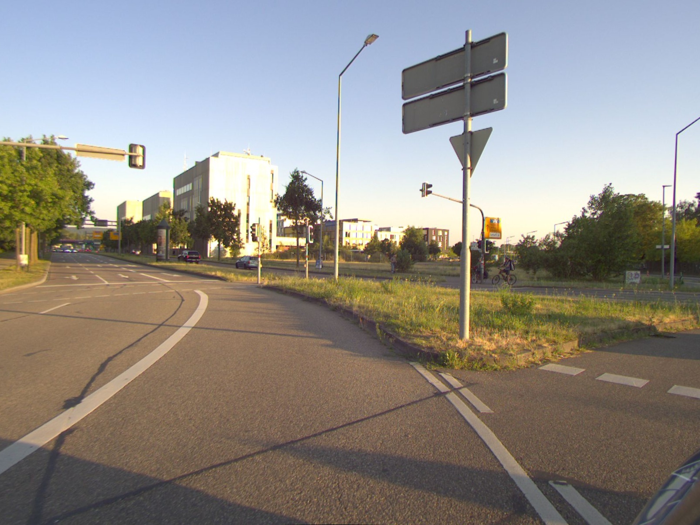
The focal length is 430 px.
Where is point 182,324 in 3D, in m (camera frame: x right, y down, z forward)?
(-3.73, 1.34, 9.58)

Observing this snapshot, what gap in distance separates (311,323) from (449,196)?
20.8 m

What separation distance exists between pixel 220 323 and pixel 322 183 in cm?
3811

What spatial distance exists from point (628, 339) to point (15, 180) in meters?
33.8

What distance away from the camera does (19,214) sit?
1036 inches

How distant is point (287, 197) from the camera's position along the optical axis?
48.1 metres

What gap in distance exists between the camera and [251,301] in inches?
563

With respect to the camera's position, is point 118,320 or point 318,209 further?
point 318,209

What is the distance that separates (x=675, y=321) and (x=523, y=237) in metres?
62.1

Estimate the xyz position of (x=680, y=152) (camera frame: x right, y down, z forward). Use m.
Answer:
(20.58, -6.56, 27.62)

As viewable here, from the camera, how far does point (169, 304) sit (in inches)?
528

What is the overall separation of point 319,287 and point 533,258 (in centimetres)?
2665

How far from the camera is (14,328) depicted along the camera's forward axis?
9034 mm

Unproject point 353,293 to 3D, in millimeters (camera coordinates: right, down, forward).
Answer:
(108, 897, 13092)

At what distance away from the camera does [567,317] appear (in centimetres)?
920

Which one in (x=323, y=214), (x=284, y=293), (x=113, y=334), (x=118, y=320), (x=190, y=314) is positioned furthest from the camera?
(x=323, y=214)

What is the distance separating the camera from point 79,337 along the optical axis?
8123 mm

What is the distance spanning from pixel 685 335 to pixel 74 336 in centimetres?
1230

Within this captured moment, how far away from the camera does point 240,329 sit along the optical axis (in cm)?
909

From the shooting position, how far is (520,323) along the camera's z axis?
8.29 meters

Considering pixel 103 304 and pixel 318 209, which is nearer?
pixel 103 304

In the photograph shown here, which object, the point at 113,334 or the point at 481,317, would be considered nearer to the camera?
the point at 113,334

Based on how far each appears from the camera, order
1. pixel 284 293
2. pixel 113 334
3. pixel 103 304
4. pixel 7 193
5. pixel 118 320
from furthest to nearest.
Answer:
pixel 7 193 → pixel 284 293 → pixel 103 304 → pixel 118 320 → pixel 113 334
